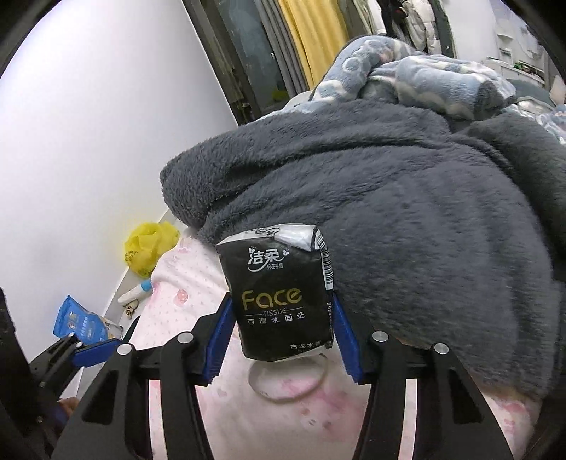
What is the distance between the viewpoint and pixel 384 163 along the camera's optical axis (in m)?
0.158

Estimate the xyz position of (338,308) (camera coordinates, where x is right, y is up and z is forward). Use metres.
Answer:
(0.026, -0.032, 0.094)

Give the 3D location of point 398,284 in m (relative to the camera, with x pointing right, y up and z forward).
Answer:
(0.068, -0.027, 0.112)

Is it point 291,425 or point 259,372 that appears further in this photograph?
point 259,372

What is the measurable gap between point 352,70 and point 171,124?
143.8 centimetres

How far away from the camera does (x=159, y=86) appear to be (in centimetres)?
109.6

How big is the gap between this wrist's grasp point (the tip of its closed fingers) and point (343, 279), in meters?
0.041

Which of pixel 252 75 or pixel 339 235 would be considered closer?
pixel 339 235

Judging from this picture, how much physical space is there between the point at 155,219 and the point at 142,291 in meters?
0.512

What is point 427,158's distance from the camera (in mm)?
146

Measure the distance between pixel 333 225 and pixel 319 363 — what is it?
0.105 m

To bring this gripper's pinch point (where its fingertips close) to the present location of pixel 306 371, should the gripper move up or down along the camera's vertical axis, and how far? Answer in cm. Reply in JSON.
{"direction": "down", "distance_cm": 6.4}

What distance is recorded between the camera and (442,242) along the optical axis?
0.347 ft

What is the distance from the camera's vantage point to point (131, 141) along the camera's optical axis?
974 mm

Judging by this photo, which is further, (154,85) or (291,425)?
(154,85)

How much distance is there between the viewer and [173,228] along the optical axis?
1.112 meters

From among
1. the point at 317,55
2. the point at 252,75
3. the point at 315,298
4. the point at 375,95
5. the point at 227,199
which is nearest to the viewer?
the point at 315,298

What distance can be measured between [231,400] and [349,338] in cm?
12.7

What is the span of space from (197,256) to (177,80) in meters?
1.783

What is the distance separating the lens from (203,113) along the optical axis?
159.9cm

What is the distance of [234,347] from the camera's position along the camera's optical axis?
17.0 centimetres

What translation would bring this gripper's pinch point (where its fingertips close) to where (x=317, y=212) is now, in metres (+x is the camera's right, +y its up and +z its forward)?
(0.025, 0.057, 0.033)

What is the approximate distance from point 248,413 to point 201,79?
2.243 m

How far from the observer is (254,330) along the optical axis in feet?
0.354

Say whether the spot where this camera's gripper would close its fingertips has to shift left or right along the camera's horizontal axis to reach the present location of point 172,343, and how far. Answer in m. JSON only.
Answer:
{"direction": "left", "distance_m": 0.043}

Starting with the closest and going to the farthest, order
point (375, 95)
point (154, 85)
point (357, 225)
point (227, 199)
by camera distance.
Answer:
point (357, 225)
point (227, 199)
point (375, 95)
point (154, 85)

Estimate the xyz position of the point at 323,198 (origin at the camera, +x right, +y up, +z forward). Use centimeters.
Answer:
(3.2, 3.2, 16.5)
